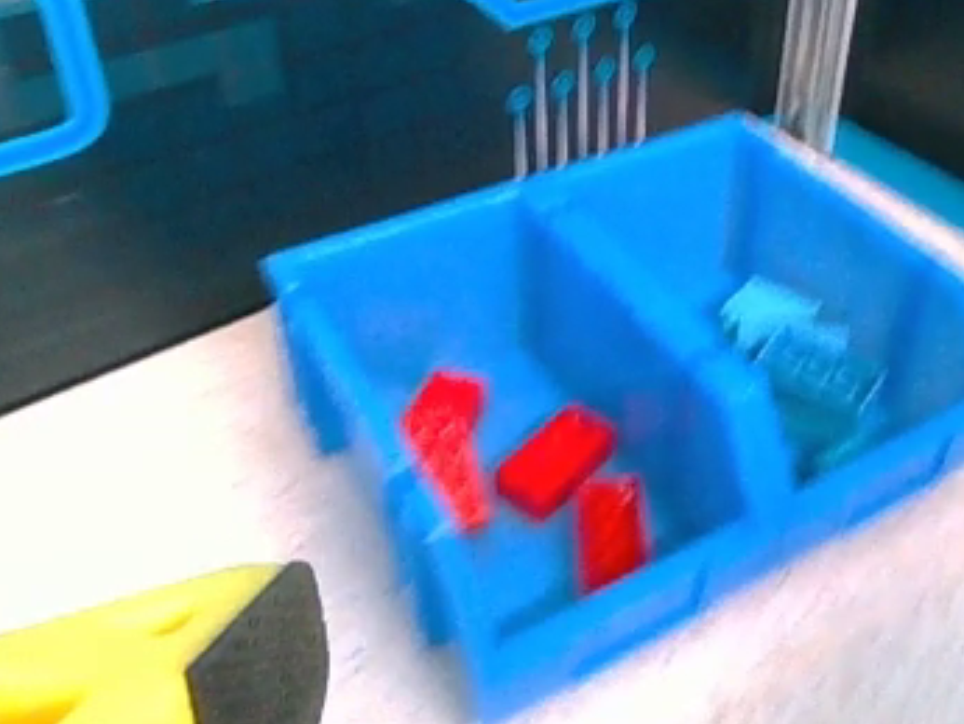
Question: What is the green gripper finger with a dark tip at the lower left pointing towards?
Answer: The gripper finger at the lower left is yellow, not green, and its dark tip points to the right.

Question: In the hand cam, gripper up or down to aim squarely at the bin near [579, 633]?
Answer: down

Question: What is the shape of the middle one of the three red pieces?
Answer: A rectangular block

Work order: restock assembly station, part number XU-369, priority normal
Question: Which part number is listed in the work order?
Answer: The part number listed is XU-369.

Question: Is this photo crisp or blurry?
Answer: The photo is blurry, with soft edges on the objects.

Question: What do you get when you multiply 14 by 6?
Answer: Multiplying 14 by 6 gives 84.

